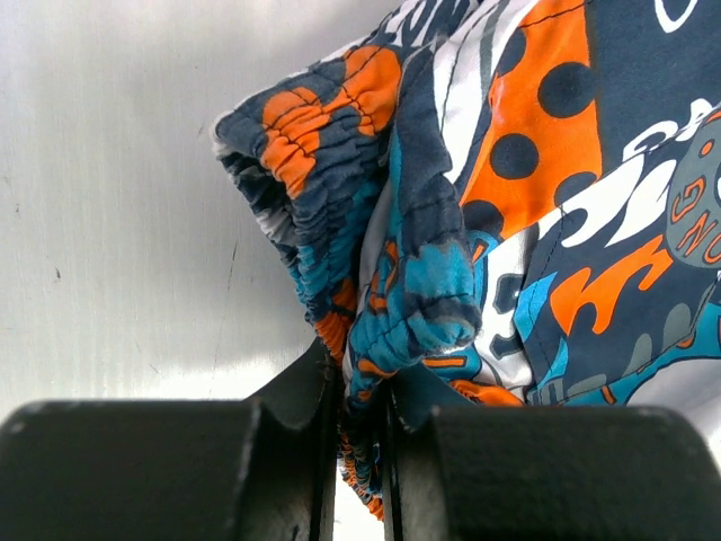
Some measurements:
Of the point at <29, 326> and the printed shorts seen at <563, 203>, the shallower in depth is the point at <29, 326>.
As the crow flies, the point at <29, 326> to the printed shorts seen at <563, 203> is 16.2 centimeters.
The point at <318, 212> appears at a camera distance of 9.3 centimeters.
